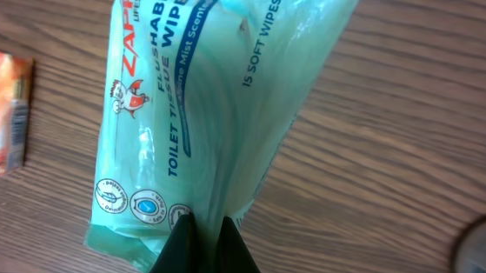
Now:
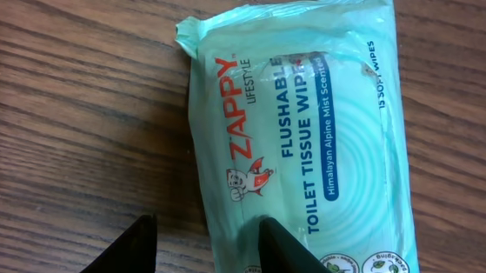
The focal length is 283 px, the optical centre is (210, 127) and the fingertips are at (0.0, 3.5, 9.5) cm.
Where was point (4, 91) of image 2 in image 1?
[43, 92]
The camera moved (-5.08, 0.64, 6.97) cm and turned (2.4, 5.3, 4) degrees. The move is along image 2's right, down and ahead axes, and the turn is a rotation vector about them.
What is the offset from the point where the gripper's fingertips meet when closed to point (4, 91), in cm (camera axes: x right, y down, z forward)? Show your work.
Match in image 1: (43, 92)
Lens distortion: small
Without the rotation = (43, 92) rotated by (-2.4, -5.3, -4) degrees = (4, 116)
Disparity in y = 116 - 91 = 25 px
Pixels from centre = 116 - 127 = -11 px
Depth = (focal length * move down - pixels from centre * move ahead) / disparity = (283 * 0.64 - (-11) * 6.97) / 25 = (181.12 - (-76.67)) / 25 = 257.79 / 25 = 10.3 cm
Right of the camera = (x - centre x) * depth / focal length = (4 - 210) * 10.3 / 283 = -7.5 cm
Down from the camera = (y - centre y) * depth / focal length = (91 - 127) * 10.3 / 283 = -1.3 cm
Offset = (right, down, depth) - fingertips = (-7.5, -1.3, 10.3) - (0.0, 3.5, 9.5) = (-7.5, -4.8, 0.8) cm
Would closing now pinch that exact spot? no
